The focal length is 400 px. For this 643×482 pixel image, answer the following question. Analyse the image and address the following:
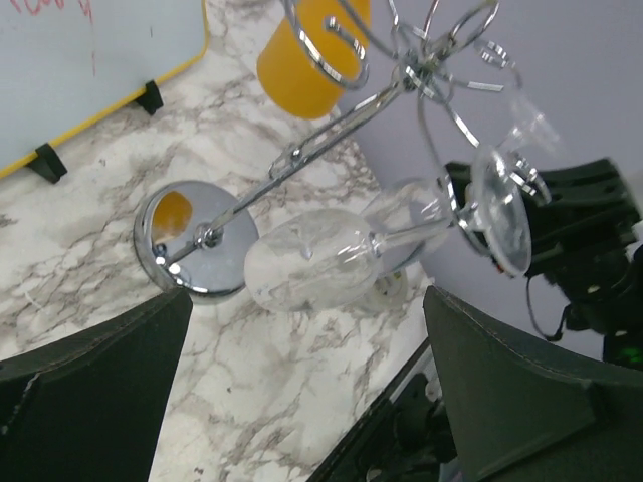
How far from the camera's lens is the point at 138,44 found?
41.9cm

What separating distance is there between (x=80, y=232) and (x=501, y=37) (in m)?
0.62

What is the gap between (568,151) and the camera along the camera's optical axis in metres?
0.58

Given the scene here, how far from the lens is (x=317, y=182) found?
2.093ft

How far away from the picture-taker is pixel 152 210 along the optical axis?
413 millimetres

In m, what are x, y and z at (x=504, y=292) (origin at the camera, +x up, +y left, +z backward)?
(-0.087, -0.334, -0.727)

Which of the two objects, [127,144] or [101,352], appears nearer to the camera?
[101,352]

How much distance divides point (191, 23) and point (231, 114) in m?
0.12

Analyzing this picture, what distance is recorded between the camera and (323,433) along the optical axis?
0.48 m

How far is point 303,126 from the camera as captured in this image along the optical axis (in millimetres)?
664

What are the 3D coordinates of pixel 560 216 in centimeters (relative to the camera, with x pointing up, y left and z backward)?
(2.1, -16.6, -27.5)

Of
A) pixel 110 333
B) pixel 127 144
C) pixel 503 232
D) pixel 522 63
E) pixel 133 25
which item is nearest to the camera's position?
pixel 110 333

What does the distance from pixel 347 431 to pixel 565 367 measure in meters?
0.48

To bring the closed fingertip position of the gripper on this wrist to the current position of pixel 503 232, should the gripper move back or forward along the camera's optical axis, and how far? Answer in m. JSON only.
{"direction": "forward", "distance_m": 0.035}

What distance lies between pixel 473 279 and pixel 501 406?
71.1cm

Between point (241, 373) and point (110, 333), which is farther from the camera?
point (241, 373)

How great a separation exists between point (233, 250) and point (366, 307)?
0.24 meters

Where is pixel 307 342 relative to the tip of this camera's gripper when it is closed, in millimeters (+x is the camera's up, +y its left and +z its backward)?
(-108, 15, -365)

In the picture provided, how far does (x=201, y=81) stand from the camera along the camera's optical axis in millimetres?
547

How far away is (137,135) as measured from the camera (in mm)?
453

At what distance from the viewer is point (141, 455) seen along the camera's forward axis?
109mm

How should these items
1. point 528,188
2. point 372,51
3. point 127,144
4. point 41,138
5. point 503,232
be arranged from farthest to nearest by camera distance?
point 372,51 → point 127,144 → point 41,138 → point 528,188 → point 503,232

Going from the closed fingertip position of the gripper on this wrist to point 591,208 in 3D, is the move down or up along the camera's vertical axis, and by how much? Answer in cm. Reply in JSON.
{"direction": "up", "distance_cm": 4.4}

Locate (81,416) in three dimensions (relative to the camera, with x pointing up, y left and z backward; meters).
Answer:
(-0.036, 0.052, -0.083)

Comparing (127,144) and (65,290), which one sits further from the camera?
(127,144)

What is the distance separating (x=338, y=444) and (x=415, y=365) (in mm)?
207

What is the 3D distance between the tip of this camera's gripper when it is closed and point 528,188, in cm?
20.9
